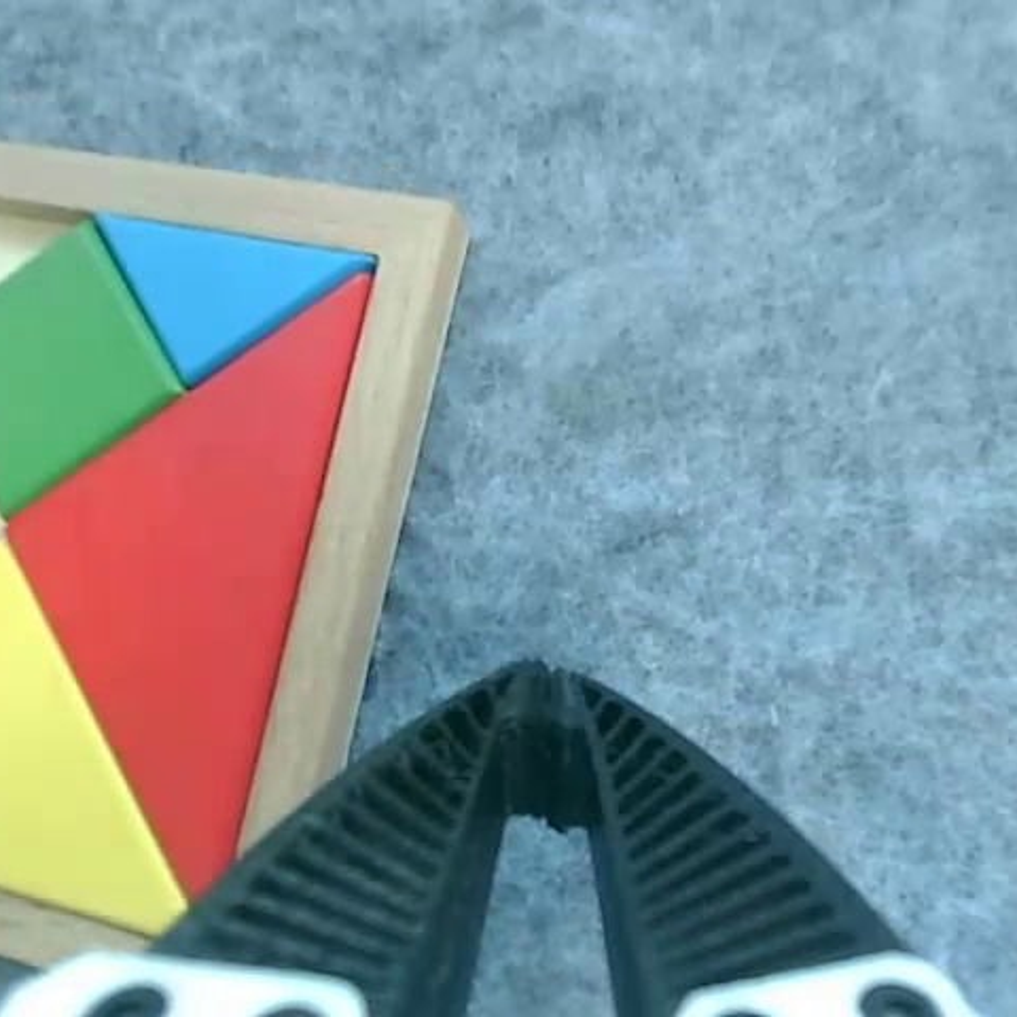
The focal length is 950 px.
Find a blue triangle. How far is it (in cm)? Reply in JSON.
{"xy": [215, 291], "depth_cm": 14.3}
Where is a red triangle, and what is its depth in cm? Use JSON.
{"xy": [164, 556], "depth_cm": 13.8}
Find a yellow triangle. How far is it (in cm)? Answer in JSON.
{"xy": [22, 806], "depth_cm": 13.6}
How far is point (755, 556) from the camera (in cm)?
13.5
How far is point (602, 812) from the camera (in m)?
0.096
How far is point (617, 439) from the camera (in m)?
0.140
